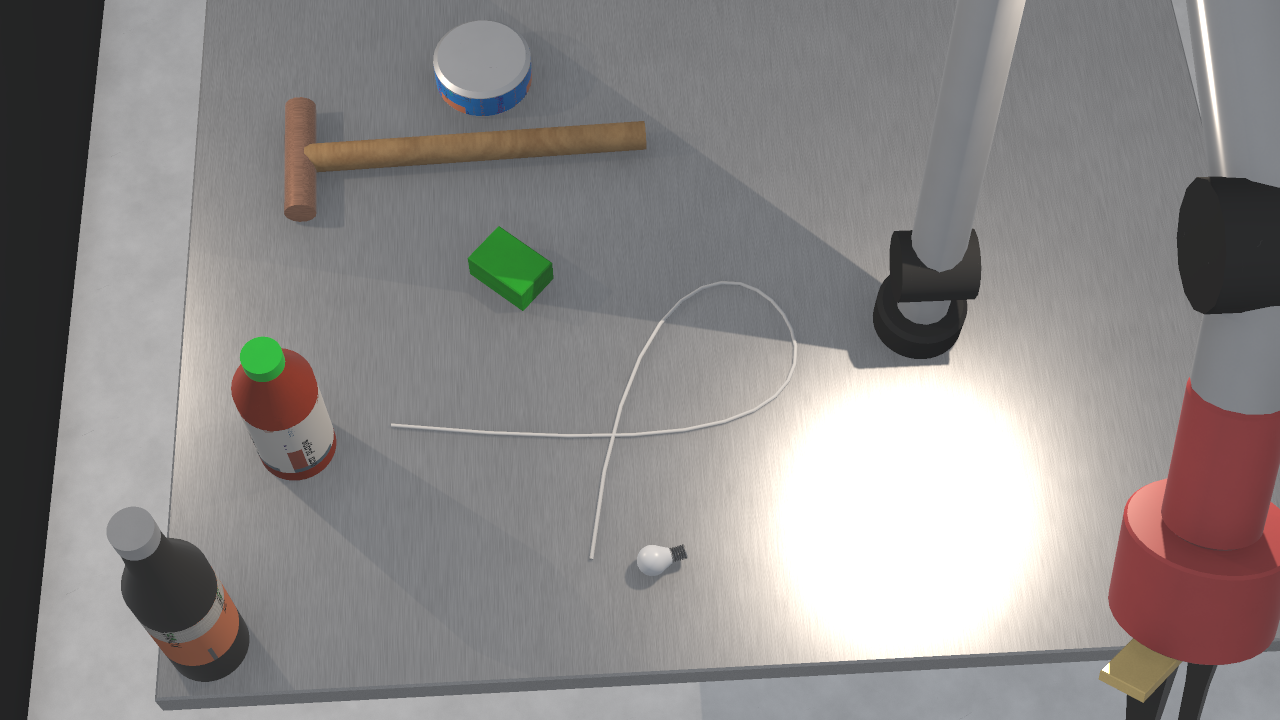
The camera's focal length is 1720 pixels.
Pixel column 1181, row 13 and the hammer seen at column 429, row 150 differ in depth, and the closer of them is the hammer seen at column 429, row 150.
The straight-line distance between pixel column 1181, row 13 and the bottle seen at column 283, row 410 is 1.64 meters.
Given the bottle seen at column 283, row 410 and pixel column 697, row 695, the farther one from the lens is pixel column 697, row 695.
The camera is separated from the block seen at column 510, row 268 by 1.40 meters.
